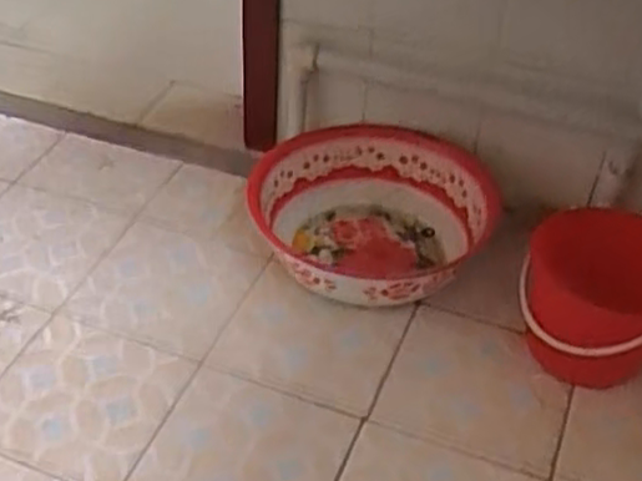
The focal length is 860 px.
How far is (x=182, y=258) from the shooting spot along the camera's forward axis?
1.364 m

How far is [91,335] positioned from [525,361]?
2.051 feet

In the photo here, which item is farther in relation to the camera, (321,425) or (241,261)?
(241,261)

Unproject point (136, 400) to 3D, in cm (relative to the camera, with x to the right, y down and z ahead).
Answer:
(-25.1, 21.7, 113.3)

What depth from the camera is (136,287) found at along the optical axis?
1.337 meters

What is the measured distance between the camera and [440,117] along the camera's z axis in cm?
152.0

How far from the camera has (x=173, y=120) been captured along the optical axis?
1703 millimetres

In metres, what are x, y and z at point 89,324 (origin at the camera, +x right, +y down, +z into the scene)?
(-0.347, 0.126, 1.251)

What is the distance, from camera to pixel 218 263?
1351 mm

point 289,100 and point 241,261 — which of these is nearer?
point 241,261

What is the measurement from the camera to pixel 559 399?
1199 millimetres

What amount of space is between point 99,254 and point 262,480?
1.655ft

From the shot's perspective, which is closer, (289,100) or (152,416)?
(152,416)

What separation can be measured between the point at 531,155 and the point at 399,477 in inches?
24.48

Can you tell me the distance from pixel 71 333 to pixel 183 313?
0.169 meters

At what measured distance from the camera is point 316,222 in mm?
1461

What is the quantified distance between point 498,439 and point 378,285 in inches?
10.73

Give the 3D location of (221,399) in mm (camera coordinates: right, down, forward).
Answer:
(-140, 221, 1169)

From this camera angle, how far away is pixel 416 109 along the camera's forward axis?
1.525 meters

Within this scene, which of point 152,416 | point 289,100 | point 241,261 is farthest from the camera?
point 289,100

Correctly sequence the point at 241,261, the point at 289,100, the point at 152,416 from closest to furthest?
the point at 152,416 < the point at 241,261 < the point at 289,100

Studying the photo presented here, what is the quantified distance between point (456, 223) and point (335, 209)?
0.203 meters

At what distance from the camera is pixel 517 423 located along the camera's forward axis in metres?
1.151
